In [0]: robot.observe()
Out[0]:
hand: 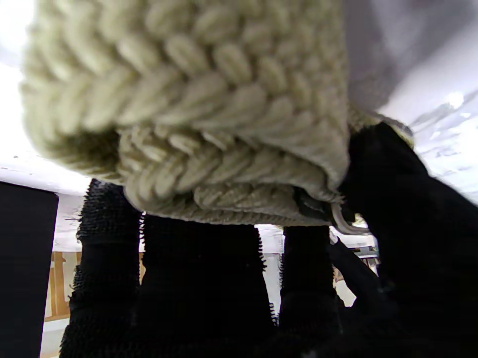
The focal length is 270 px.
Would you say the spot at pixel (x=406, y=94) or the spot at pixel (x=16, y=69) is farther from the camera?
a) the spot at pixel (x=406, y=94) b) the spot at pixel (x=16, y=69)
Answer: a
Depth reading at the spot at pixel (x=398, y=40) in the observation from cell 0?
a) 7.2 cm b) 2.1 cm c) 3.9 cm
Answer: a
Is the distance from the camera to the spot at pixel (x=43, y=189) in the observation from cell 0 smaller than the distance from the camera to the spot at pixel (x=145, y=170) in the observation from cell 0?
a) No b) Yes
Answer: a
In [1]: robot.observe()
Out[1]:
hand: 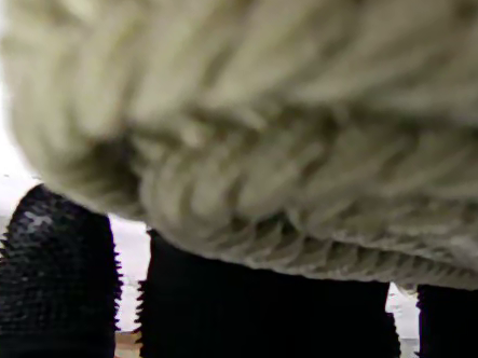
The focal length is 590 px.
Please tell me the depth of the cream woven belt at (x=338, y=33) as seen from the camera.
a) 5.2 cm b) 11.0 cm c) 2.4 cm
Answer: a
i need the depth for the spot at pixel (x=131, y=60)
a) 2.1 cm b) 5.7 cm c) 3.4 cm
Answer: b
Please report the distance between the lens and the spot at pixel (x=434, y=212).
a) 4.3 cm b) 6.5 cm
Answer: b
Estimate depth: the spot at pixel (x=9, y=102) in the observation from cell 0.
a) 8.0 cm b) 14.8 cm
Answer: a
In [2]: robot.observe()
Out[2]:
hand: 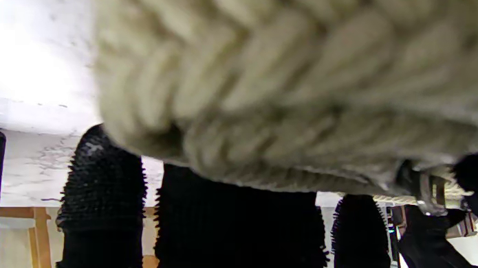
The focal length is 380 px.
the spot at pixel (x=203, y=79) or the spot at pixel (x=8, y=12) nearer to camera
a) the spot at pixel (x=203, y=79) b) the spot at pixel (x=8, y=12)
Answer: a
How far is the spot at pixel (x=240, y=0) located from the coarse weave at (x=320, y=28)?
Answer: 1.1 cm
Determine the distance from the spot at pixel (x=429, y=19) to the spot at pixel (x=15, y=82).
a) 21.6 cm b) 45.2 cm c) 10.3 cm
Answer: c
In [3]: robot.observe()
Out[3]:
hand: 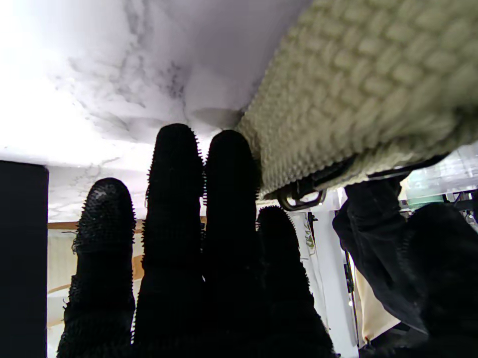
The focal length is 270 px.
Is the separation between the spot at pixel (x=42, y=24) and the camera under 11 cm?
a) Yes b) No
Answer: a
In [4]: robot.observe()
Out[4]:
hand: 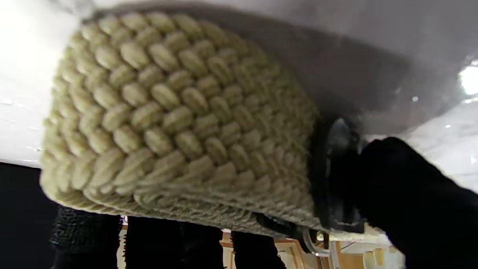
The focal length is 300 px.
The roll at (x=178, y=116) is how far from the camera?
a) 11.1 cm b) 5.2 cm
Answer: b
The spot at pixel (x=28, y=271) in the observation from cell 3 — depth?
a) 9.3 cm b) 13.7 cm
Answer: b
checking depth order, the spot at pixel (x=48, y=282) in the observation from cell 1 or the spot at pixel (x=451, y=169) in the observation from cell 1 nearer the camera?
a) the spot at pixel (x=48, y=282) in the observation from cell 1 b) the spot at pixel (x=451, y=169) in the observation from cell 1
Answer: b
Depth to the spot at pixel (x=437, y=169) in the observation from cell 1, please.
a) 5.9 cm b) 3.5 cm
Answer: a
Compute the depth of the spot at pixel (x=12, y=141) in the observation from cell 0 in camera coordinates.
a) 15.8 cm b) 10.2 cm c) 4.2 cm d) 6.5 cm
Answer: b
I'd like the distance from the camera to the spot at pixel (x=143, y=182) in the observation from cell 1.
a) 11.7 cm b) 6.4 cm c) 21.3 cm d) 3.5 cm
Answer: b
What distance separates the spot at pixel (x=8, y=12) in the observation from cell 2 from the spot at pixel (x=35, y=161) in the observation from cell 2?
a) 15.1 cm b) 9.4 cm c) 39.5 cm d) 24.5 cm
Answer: a
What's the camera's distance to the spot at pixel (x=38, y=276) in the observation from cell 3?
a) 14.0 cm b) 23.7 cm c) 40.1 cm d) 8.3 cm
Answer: a
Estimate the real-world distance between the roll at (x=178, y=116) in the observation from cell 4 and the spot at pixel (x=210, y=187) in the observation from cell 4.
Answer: 1.4 cm
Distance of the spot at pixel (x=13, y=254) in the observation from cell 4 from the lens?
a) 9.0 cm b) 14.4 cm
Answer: b
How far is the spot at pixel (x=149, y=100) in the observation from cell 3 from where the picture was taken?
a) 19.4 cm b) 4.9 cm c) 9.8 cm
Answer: c
